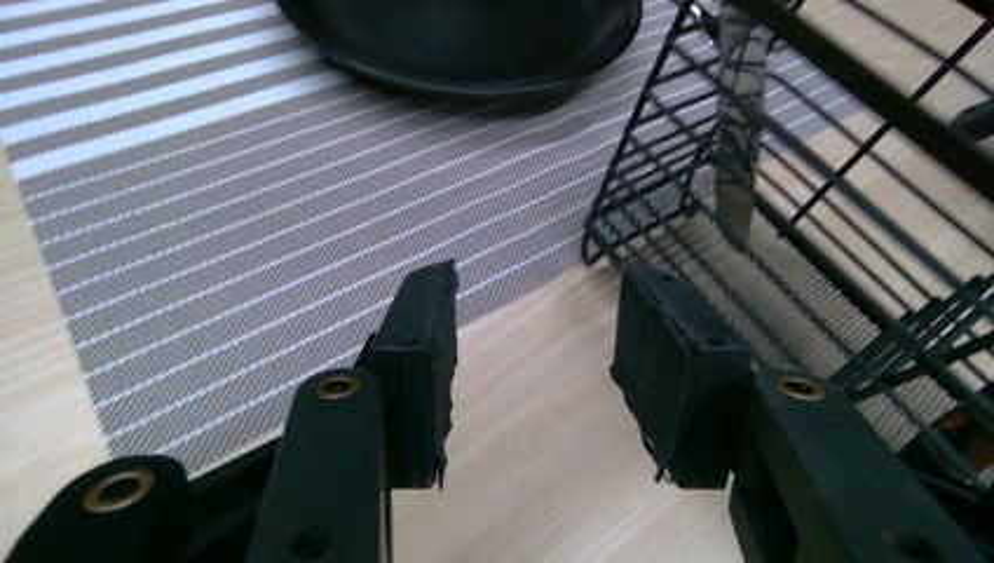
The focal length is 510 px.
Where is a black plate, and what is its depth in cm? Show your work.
Pixel: (451, 48)
Opposite edges: (320, 49), (624, 49)
Size in pixels = 624 - 320 = 304 px
True size ~ 15.6 cm
Depth = focal length * true size / size in pixels = 510 * 15.6 / 304 = 26.2 cm
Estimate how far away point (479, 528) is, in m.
0.170
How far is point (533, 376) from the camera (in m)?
0.200
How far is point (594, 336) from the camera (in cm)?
21.2
